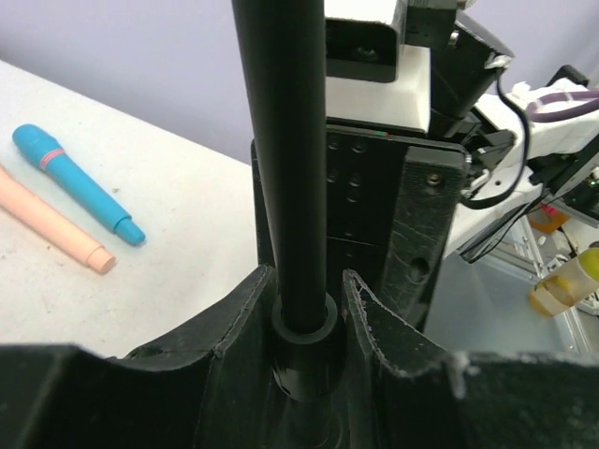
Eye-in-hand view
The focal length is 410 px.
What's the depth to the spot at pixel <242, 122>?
~30.3in
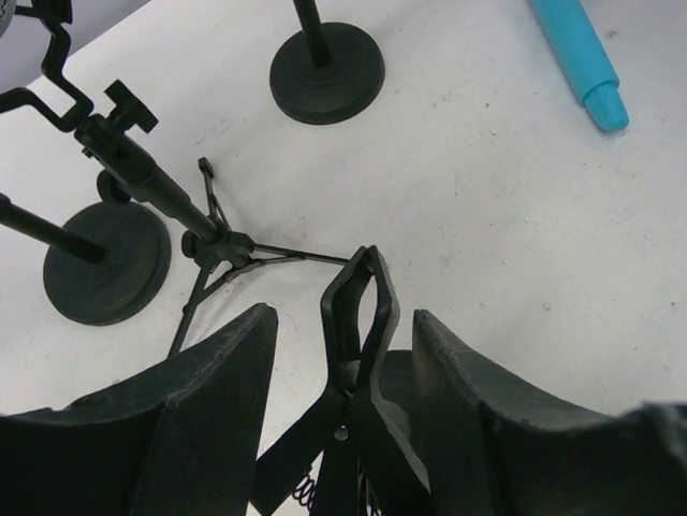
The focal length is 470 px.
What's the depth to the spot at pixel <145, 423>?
~2.4in
